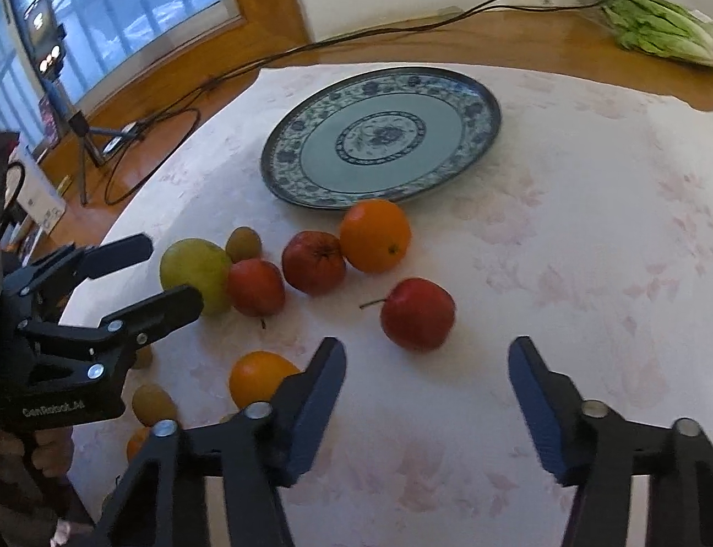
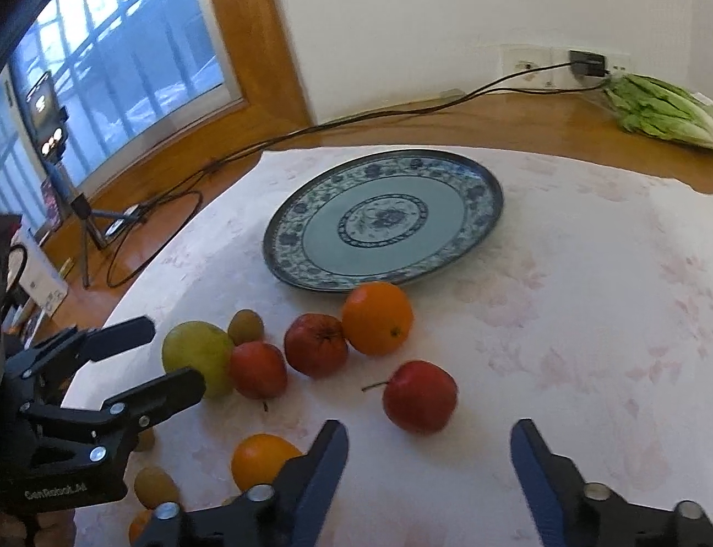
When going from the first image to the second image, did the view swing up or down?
up
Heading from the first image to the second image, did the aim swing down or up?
up
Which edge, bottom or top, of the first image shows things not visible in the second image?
bottom
